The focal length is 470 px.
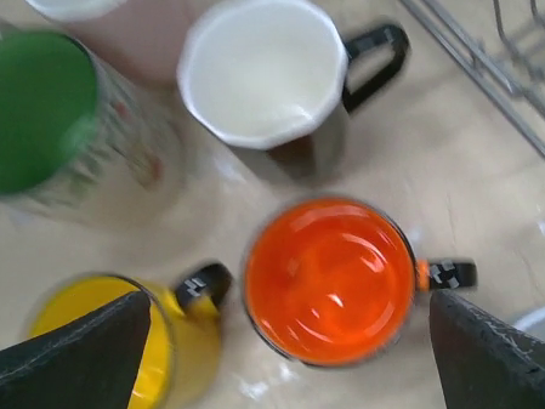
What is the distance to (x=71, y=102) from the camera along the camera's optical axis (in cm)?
29.9

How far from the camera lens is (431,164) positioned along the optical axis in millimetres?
321

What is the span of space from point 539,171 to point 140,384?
0.920 feet

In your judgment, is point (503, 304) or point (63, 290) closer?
point (63, 290)

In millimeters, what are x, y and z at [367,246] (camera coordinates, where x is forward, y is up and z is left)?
(310, -28, -63)

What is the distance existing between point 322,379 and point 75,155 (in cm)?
20.1

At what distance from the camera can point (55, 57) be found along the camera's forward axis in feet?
0.921

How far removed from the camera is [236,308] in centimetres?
32.9

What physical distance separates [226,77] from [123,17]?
0.079 metres

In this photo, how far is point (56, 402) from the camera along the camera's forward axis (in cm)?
9.6

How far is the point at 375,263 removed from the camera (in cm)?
30.9

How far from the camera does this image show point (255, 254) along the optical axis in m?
0.247

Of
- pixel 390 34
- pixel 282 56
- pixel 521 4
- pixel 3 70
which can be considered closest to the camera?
pixel 390 34

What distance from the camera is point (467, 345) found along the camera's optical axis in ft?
0.351

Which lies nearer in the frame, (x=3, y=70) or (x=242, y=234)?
(x=3, y=70)

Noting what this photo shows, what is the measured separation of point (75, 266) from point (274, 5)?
0.240 metres

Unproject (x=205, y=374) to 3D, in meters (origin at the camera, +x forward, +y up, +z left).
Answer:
(0.296, -0.107, 0.042)

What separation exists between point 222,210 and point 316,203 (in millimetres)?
118

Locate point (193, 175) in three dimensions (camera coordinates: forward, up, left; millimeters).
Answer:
(360, 21, 58)

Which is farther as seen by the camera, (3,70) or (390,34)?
(3,70)

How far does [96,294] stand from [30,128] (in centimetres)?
11.3

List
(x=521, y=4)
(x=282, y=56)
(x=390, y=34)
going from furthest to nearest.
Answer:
(x=521, y=4) > (x=282, y=56) > (x=390, y=34)

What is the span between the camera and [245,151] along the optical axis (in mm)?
241
